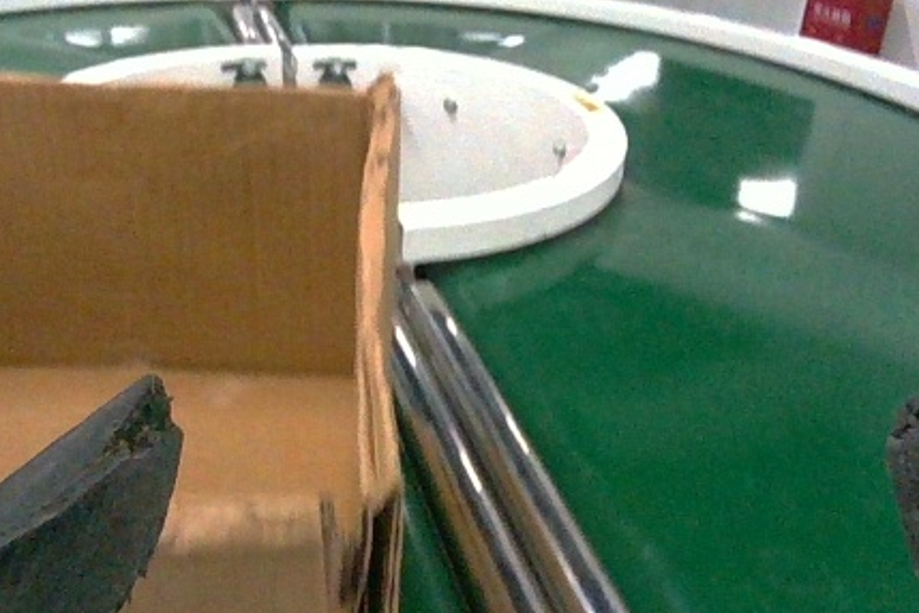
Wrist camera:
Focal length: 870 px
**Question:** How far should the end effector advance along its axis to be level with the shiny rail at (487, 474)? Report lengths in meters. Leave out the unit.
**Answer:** 0.268

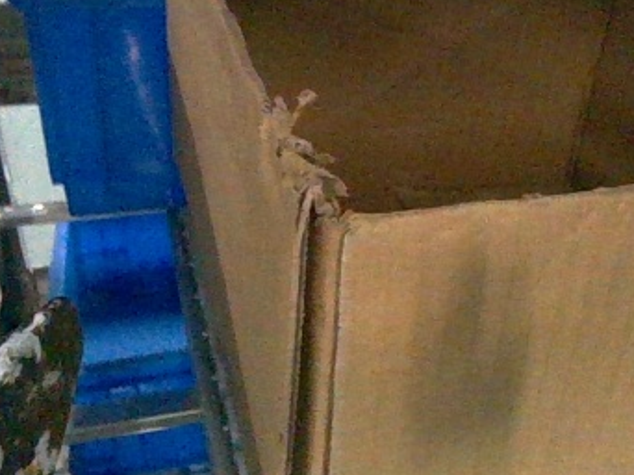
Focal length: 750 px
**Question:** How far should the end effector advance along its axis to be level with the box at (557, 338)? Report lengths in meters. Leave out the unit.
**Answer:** 0.070

